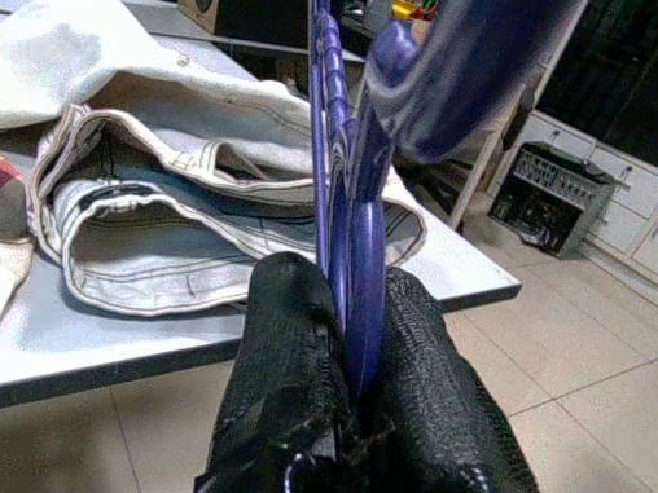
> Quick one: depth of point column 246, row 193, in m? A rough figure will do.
0.31 m.
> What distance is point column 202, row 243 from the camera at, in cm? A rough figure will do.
32 cm.
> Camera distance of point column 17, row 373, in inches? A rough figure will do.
9 in.
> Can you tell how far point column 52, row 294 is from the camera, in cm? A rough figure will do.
28 cm.
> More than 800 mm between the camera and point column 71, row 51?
No.
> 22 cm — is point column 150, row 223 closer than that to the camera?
No.
